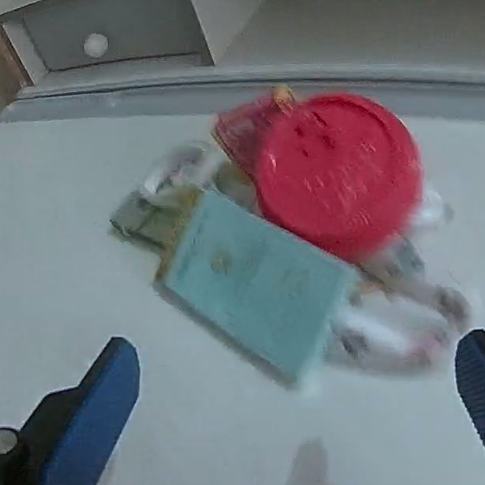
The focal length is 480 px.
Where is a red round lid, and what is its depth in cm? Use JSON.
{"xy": [338, 174], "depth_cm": 21.8}
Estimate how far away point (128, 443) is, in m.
0.200
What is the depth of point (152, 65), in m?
0.435
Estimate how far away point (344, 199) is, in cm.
21.3
